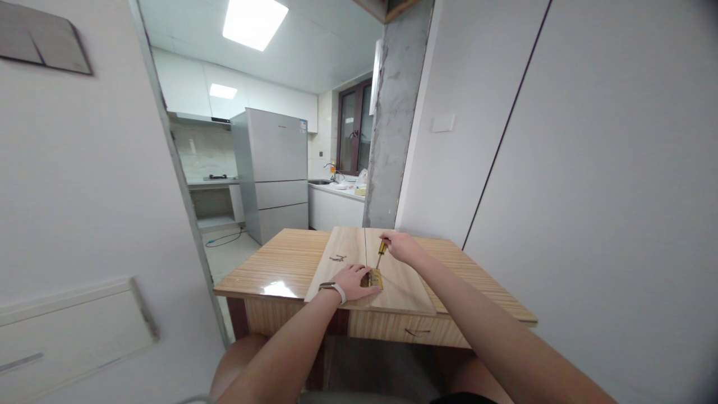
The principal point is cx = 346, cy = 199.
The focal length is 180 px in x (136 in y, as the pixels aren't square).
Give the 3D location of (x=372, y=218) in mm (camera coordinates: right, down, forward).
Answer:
(179, 179, 1227)

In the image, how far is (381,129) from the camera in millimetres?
1005

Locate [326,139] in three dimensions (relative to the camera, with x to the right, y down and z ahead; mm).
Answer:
(-298, -1156, 2552)

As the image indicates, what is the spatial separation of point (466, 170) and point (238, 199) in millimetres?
2306

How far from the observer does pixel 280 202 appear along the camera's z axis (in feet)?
5.958

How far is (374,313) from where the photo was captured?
0.482m

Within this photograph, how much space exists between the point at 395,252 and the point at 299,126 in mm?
1678

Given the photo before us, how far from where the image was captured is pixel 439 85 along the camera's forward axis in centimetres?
76.0

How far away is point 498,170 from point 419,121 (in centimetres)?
46.4

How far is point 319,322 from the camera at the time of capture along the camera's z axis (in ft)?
1.084

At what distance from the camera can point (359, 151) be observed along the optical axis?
7.318 feet

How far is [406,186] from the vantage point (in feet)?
3.387

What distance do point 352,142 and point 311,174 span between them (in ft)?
3.709

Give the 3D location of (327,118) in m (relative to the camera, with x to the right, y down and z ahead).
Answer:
(-0.275, -1.484, 2.417)

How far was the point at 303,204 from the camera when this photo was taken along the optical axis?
2.015 metres

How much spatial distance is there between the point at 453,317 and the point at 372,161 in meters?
1.001

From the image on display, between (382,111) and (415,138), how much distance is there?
287 millimetres

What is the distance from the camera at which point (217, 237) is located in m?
2.165
